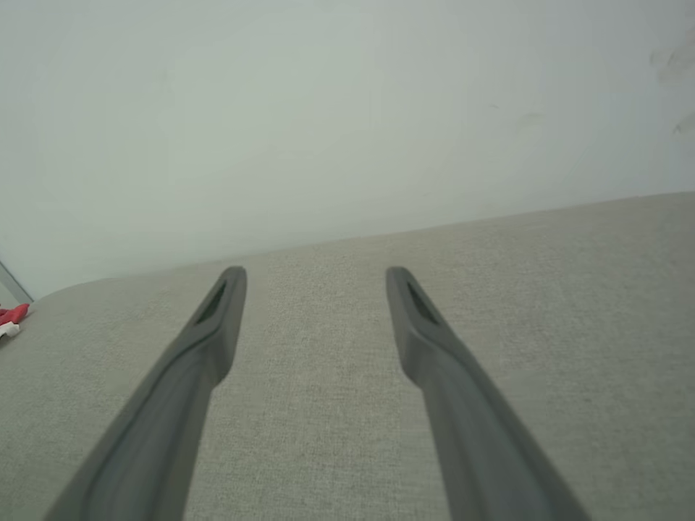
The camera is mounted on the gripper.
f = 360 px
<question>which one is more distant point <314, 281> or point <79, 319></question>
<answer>point <79, 319></answer>
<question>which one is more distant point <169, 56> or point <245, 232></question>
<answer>point <245, 232></answer>
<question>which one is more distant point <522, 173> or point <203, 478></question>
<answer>point <522, 173></answer>
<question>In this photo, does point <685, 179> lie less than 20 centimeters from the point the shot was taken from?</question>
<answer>no</answer>
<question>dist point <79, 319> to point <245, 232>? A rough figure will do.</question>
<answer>32 centimeters</answer>
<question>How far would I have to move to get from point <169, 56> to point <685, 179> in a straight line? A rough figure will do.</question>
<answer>81 centimeters</answer>
